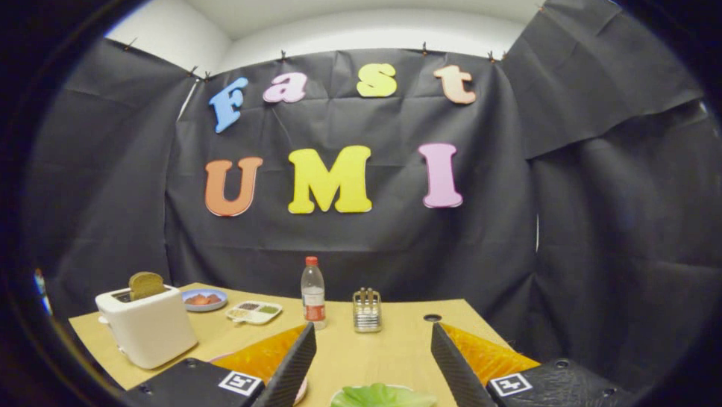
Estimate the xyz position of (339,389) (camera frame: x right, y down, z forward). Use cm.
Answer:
(-5.1, 37.4, 29.7)

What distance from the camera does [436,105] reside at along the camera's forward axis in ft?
3.19

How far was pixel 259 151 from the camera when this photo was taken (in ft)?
3.42

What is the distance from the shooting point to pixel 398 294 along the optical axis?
3.017 feet

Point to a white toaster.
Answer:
(148, 326)

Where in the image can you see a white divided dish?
[255, 311]

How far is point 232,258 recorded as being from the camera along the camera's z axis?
3.212 feet

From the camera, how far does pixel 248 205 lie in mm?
1015

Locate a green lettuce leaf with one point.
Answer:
(377, 406)

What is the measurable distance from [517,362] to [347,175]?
964 mm

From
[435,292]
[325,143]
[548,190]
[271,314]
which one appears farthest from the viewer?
[325,143]

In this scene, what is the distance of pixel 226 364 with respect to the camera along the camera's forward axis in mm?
72

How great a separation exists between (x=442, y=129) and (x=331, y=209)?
0.62m

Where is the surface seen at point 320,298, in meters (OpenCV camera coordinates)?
(-0.112, 0.281, 0.579)

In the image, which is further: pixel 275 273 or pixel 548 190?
pixel 275 273

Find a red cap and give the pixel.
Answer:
[312, 261]

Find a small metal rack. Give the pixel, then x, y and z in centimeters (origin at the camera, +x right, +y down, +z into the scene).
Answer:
[368,310], at (1.3, 32.2, 57.8)

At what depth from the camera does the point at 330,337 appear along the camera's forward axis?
0.52m

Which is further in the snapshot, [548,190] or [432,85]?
[432,85]

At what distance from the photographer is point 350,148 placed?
1008 mm

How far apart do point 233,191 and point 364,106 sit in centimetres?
75.2

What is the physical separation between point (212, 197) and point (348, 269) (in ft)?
2.52
